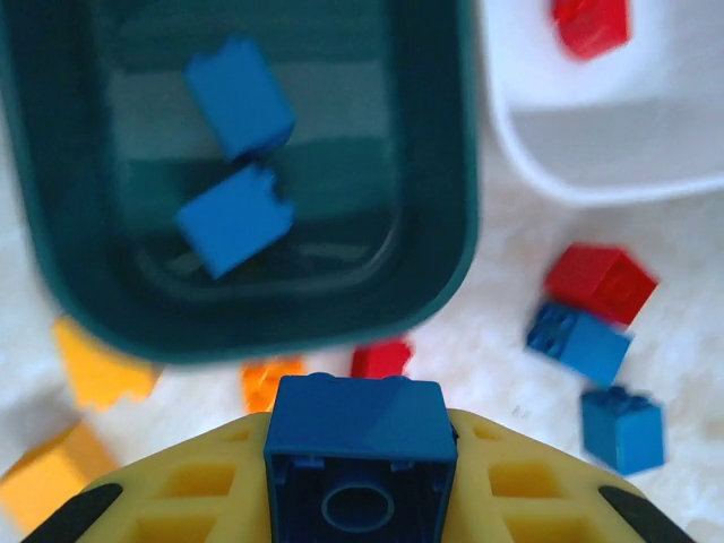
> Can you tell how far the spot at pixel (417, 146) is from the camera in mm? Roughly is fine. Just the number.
219
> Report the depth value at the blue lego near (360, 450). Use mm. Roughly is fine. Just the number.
69
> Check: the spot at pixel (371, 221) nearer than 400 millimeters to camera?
Yes.
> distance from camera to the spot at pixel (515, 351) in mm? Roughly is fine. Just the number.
265
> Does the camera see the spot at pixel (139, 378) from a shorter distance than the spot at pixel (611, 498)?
No.
